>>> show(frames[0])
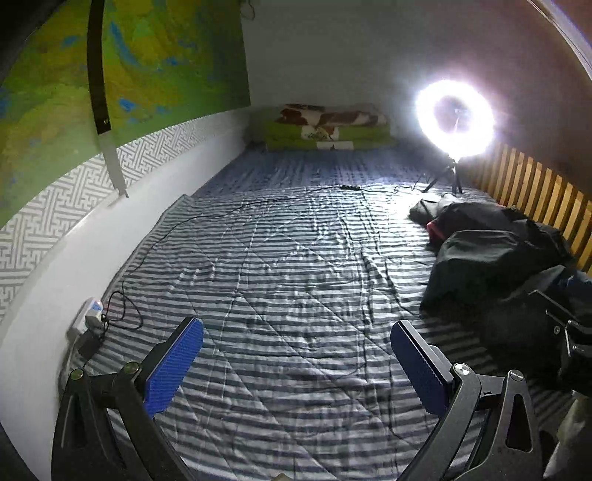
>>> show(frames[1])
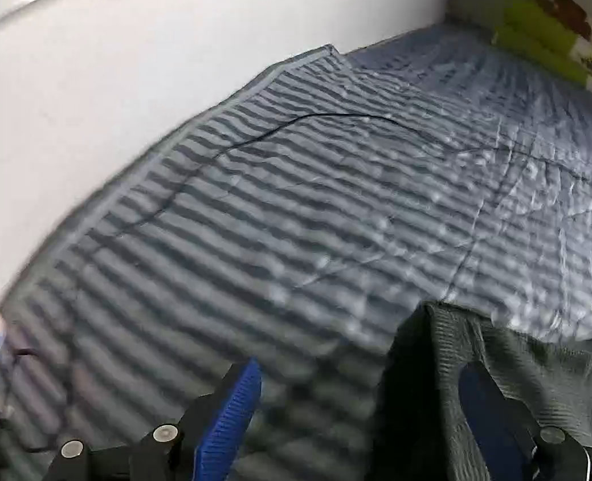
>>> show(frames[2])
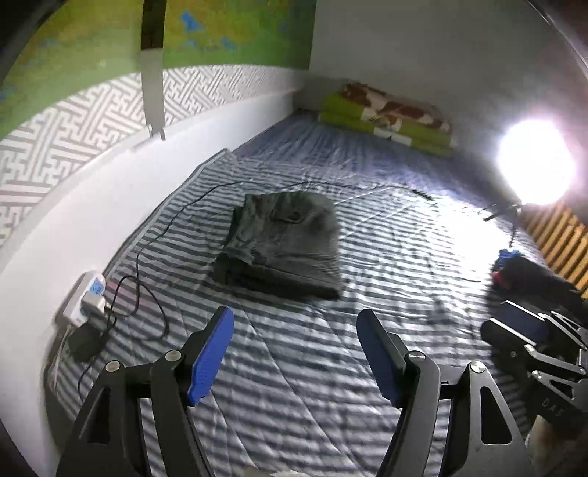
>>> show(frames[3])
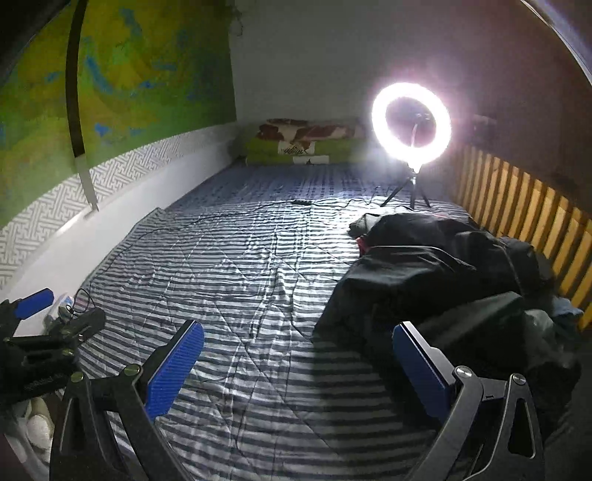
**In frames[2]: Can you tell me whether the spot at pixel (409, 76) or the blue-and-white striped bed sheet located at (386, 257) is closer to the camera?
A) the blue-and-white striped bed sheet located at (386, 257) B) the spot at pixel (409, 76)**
A) the blue-and-white striped bed sheet located at (386, 257)

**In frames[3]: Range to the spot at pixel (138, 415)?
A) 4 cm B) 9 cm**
A) 4 cm

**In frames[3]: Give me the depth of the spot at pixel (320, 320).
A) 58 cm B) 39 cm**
B) 39 cm

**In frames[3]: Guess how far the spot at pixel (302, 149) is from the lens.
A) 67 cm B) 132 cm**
B) 132 cm

